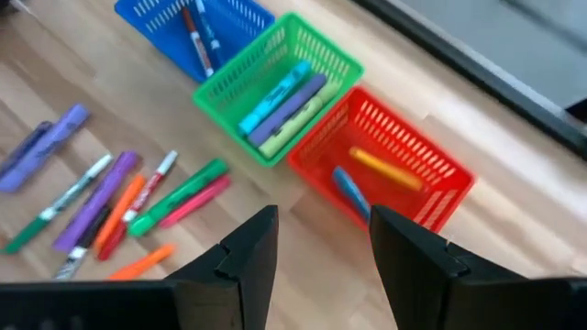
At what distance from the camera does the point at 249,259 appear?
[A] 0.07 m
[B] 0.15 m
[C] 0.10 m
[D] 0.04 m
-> A
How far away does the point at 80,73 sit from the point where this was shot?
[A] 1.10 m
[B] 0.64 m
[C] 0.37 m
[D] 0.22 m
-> C
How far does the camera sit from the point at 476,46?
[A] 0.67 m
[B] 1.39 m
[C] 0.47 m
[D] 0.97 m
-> B
